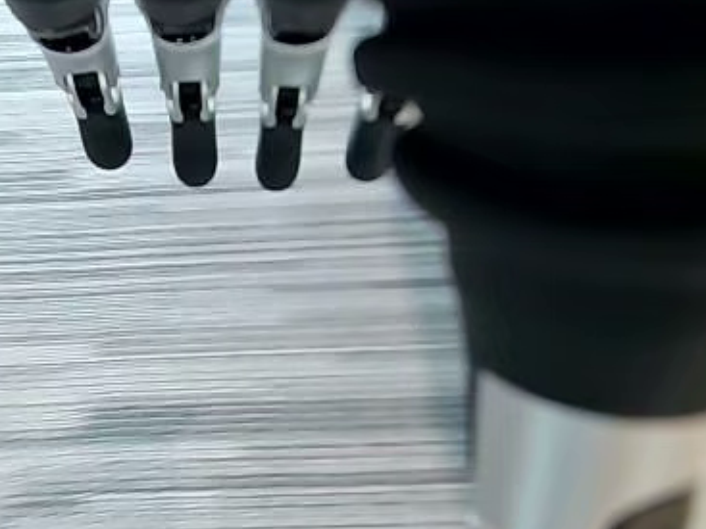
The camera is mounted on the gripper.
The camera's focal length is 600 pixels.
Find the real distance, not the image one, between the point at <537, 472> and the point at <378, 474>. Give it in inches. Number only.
15.0

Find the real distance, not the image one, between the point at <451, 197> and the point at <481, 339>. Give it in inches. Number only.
0.8

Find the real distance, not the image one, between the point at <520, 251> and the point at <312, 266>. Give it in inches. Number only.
20.4

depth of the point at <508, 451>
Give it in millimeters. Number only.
116

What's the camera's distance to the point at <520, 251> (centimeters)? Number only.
6.2

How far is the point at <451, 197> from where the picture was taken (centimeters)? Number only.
6.4

